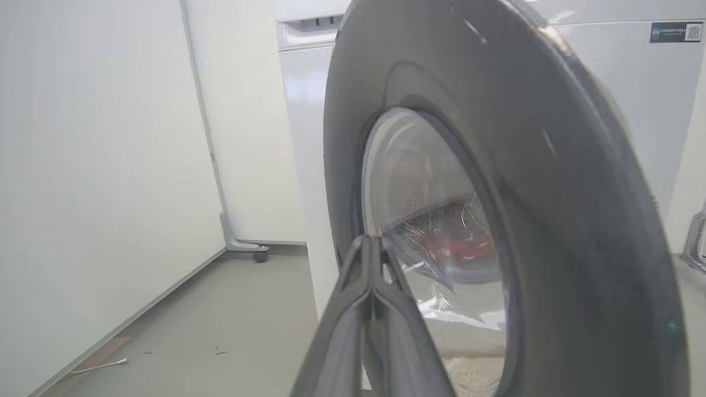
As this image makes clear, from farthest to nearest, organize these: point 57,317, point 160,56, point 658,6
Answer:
point 160,56
point 57,317
point 658,6

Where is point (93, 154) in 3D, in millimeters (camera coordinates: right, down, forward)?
(-654, -110, 753)

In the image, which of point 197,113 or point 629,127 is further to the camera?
point 197,113

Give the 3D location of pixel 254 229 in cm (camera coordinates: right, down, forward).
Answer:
(-38.9, 12.8, 120.8)

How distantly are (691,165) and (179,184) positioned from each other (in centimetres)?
163.8

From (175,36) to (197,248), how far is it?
722 millimetres

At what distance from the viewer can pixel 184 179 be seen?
1027mm

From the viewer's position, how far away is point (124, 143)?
0.823 meters

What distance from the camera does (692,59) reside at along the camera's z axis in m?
0.332

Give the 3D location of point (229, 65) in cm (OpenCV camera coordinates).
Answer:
(-41.1, -44.2, 98.9)

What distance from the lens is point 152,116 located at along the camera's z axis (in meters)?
0.896

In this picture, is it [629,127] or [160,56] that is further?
[160,56]

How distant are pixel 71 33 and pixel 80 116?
0.192 metres

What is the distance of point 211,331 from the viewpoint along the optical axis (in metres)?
0.877

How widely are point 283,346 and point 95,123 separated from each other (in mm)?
744

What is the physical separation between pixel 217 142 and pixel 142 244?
420mm

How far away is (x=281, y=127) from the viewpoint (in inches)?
40.35

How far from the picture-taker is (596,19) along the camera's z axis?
343 mm

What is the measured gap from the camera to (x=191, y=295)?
106.4 centimetres

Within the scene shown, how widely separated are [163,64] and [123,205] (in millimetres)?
441

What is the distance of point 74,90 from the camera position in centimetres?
69.5

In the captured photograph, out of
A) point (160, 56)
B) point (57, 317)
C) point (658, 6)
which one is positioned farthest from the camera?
point (160, 56)

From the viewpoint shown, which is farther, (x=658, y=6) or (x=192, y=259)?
(x=192, y=259)
